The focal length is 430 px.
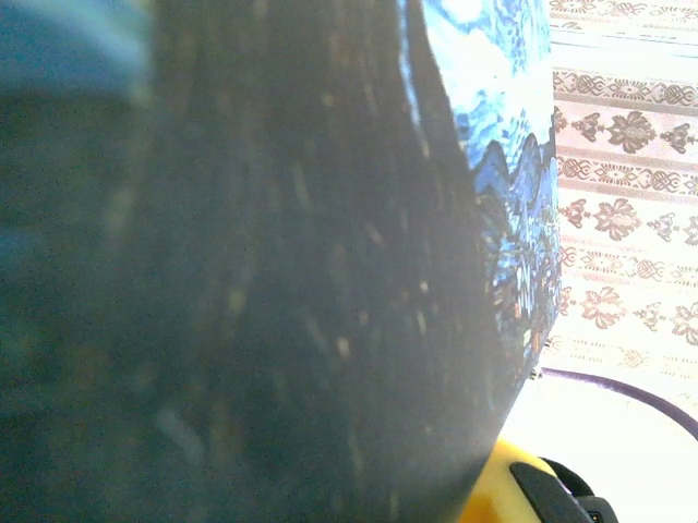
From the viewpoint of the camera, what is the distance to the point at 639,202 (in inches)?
26.12

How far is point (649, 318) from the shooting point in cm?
65.4

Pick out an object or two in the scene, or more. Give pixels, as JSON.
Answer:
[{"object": "blurred box wall", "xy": [273, 272]}]

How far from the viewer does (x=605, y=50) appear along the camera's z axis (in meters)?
0.66

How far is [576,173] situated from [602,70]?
6.71 inches

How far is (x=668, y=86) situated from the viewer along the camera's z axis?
66.6cm

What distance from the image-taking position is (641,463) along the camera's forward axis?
63.8cm

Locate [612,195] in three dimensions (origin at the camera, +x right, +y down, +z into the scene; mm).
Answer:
(412, -106, 668)

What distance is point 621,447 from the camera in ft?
2.11

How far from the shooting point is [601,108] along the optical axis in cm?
67.6

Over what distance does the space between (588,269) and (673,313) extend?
14.3 centimetres

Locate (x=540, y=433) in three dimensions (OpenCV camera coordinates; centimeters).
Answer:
(29.4, 26.8, 66.0)

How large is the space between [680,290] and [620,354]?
135mm

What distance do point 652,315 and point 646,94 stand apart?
35.1 centimetres

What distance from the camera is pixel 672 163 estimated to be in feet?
2.17
